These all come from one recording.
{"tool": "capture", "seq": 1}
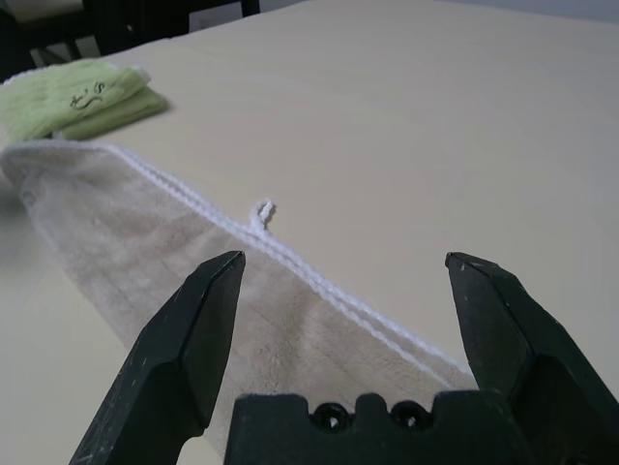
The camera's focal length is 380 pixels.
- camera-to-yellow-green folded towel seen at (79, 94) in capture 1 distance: 42 centimeters
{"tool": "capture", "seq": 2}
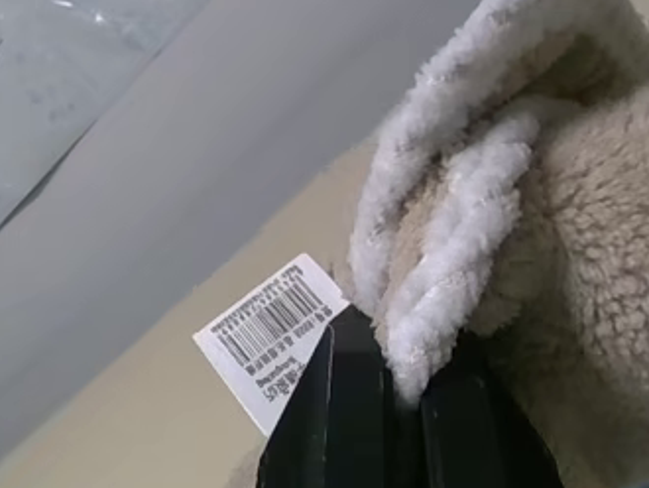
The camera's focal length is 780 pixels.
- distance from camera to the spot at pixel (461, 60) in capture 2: 11 centimeters
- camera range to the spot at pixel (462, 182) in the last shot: 11 centimeters
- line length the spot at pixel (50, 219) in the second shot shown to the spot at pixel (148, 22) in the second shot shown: 38 centimeters
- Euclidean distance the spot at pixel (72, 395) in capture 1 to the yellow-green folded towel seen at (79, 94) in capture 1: 34 centimeters
